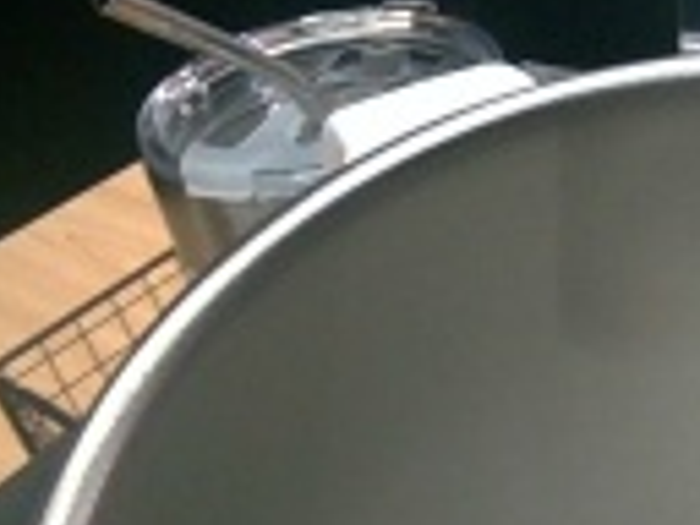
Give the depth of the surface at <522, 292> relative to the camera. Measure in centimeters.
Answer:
10 centimeters
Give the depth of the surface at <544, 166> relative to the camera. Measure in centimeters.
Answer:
9 centimeters
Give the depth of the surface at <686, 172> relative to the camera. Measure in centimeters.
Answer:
9 centimeters
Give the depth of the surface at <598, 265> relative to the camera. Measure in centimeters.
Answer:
10 centimeters
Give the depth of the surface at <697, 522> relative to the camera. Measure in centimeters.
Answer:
11 centimeters
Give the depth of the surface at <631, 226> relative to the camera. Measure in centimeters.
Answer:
10 centimeters
